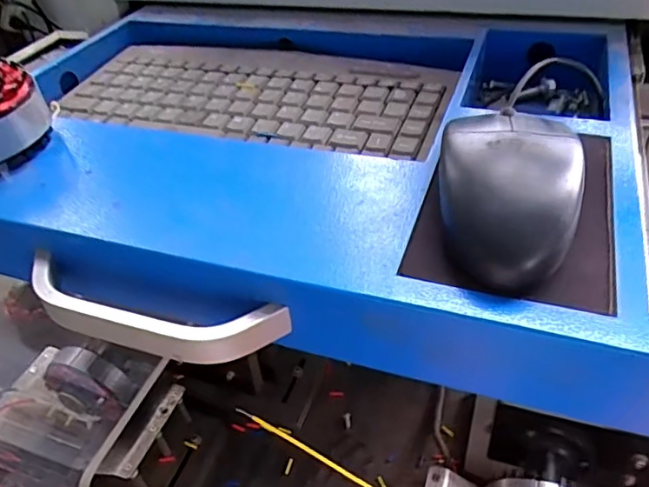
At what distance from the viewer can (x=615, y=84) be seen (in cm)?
32.2

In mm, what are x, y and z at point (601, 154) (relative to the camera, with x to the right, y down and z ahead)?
(139, -45, 268)

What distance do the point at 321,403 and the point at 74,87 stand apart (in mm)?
388

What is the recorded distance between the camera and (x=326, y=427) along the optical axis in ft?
1.85

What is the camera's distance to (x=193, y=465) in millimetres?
540

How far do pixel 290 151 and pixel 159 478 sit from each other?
0.37 meters

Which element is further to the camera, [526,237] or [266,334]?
[266,334]

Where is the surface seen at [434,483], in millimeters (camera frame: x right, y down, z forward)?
(93, 202, 450)

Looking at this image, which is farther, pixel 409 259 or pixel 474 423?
pixel 474 423

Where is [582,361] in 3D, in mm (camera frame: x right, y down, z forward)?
(203, 93, 421)

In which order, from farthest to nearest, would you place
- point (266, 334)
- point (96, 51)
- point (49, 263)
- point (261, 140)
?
1. point (96, 51)
2. point (261, 140)
3. point (49, 263)
4. point (266, 334)

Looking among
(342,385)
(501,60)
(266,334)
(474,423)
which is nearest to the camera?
(266,334)

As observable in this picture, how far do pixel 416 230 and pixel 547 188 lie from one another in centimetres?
5.6

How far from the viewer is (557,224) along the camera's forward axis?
0.20m

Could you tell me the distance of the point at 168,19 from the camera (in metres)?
0.48

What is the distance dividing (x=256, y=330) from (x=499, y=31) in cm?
30.4

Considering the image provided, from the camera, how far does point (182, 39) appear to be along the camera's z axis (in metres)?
0.46

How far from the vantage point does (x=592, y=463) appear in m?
0.43

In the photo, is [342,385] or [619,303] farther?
[342,385]

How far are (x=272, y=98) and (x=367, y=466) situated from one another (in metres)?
0.36

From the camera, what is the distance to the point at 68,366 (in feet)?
1.64

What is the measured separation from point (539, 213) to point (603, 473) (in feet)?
1.13

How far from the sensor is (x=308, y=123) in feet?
1.16
